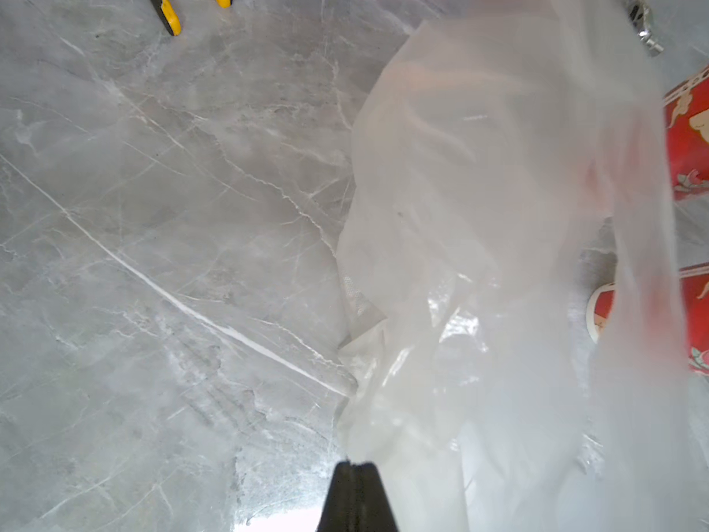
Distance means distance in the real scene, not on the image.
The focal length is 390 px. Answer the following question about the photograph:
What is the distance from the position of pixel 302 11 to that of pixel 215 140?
0.133 metres

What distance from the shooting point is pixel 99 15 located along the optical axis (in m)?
0.315

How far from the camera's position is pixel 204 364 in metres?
0.294

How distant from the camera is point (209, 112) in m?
0.318

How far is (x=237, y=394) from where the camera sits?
295 mm

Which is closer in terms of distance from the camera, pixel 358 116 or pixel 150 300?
pixel 150 300

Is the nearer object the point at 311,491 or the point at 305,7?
the point at 311,491

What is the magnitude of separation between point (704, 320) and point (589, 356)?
0.113 m

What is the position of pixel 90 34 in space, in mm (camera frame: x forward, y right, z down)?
(312, -212, -174)

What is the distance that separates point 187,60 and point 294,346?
9.31 inches

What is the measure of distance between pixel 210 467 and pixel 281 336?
0.336 ft

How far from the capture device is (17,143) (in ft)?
0.969

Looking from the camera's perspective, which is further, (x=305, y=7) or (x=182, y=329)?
(x=305, y=7)

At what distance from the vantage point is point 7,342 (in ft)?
0.914

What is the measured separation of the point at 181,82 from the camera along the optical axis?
12.50 inches

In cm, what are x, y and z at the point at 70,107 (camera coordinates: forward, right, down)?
(30.4, -22.3, -11.6)

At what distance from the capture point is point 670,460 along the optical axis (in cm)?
33.3
